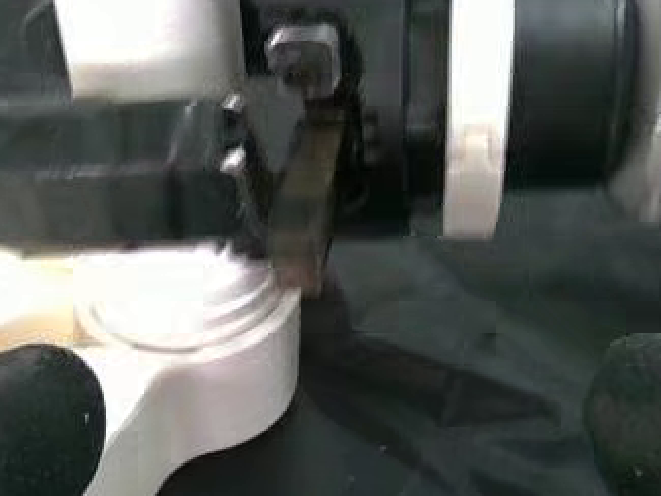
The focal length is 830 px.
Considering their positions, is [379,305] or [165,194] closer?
[165,194]

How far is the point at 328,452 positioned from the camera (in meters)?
0.205

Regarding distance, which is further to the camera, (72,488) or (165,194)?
(165,194)

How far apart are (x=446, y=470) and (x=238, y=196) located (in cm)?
10.7

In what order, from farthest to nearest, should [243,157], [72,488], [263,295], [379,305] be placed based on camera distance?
[379,305], [263,295], [243,157], [72,488]

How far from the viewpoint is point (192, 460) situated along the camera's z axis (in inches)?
8.00

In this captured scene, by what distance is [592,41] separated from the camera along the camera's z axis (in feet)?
0.451

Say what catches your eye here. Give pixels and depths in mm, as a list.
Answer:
- socket (190, 354): 173 mm

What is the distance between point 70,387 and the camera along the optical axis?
8.8 centimetres

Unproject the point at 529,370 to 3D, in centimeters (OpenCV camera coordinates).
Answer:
(5.3, 3.3, 22.3)

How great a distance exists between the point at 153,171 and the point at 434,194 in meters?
0.052

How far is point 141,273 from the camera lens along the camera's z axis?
162 millimetres

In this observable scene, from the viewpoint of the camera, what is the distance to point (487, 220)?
14.6 centimetres

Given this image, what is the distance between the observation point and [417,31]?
0.449 feet

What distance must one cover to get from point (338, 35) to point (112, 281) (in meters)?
0.069

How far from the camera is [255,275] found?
16.7cm

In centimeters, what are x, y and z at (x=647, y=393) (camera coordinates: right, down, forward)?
(3.3, 1.5, 8.8)

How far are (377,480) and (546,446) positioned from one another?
4.2cm
